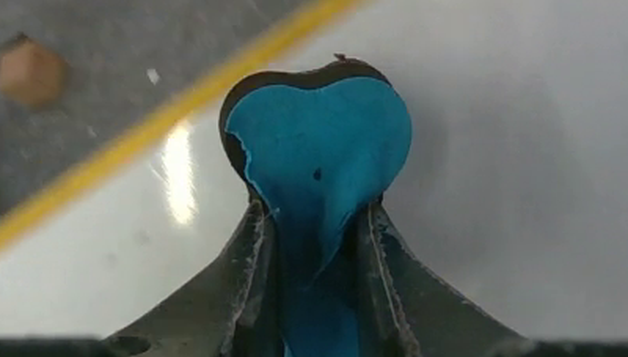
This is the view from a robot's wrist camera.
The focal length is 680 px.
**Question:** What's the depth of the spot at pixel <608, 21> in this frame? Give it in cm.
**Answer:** The spot at pixel <608, 21> sits about 16.9 cm away.

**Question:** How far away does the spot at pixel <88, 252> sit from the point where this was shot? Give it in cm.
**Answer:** Estimated at 19.1 cm.

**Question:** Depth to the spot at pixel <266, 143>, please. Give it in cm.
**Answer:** About 13.1 cm.

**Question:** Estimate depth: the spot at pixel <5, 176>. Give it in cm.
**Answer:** Around 46.4 cm.

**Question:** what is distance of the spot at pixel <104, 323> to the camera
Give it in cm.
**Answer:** 19.6 cm from the camera.

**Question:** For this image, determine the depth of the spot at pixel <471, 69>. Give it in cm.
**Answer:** Roughly 17.3 cm.

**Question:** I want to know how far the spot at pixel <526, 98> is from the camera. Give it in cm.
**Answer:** Roughly 17.5 cm from the viewpoint.

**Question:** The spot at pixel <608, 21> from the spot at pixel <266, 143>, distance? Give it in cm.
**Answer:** Best guess: 9.8 cm.

